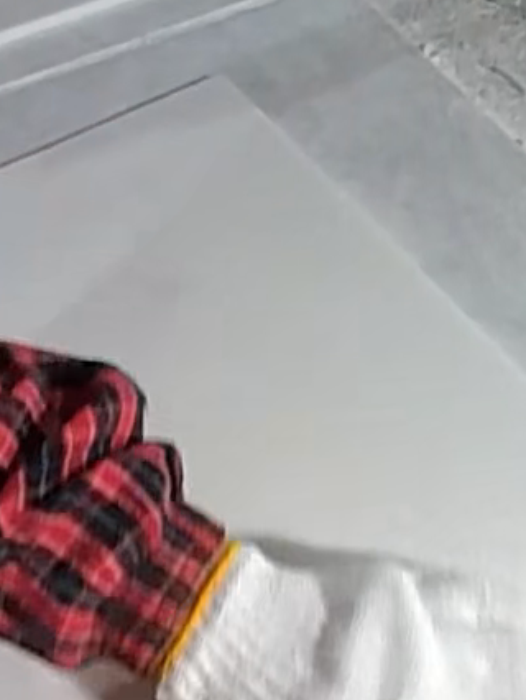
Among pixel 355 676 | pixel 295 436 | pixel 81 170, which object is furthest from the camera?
pixel 81 170

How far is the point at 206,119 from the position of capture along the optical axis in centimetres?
60.1

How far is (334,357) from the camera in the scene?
20.92 inches

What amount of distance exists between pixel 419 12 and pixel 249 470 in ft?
1.167

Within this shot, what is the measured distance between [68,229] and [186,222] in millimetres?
76

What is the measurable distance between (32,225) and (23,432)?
0.896 feet

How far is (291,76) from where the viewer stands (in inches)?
24.50

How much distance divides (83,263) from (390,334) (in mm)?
194

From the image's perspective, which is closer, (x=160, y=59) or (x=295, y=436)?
(x=295, y=436)

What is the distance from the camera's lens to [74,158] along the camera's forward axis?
23.47 inches

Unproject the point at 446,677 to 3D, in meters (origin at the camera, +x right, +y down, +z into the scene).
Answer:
(0.064, 0.113, 0.333)

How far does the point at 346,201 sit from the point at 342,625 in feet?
0.915

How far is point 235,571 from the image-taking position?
34.6 centimetres

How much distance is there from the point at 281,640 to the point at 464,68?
0.429 m

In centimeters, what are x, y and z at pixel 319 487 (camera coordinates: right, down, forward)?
(3.2, 7.5, 52.3)

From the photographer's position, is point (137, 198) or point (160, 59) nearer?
point (137, 198)

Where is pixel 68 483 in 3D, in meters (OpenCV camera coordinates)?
(-0.066, 0.045, 0.329)

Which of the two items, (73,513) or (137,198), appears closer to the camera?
(73,513)

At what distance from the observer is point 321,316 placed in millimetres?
538

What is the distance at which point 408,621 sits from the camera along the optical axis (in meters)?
0.339

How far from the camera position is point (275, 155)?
57.2cm

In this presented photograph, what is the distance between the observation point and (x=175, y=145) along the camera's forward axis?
1.936 ft

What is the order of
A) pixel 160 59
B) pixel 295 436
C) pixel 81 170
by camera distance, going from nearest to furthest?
pixel 295 436
pixel 81 170
pixel 160 59
